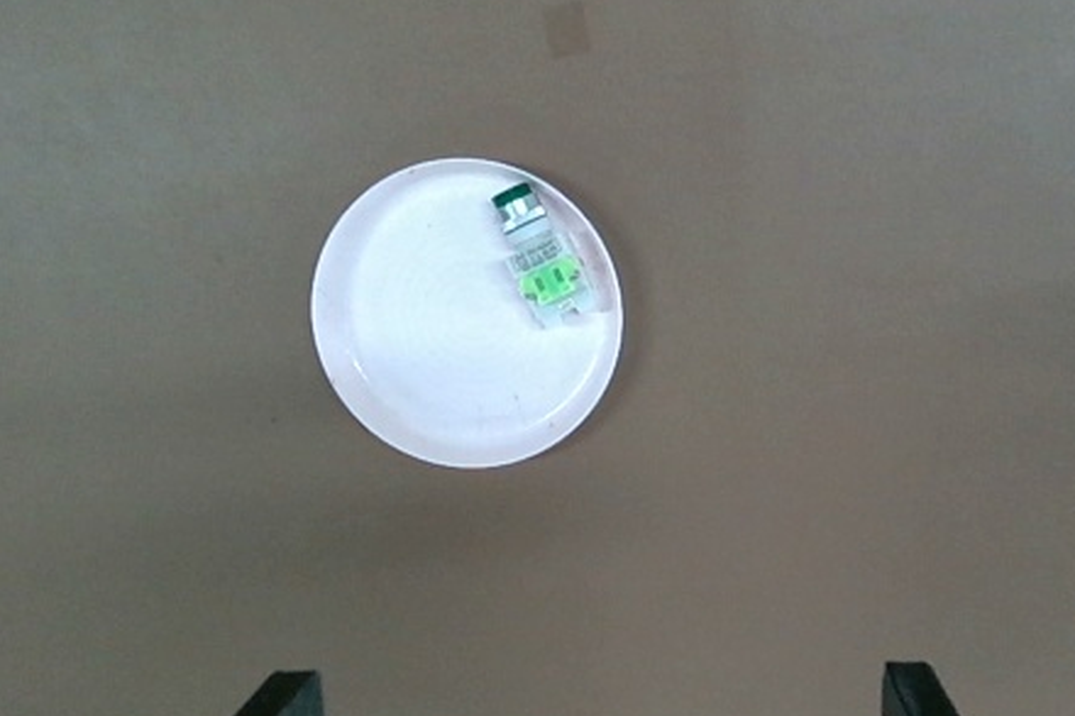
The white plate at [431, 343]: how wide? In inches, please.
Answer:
7.3 inches
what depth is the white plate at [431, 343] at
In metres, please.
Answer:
0.577 metres
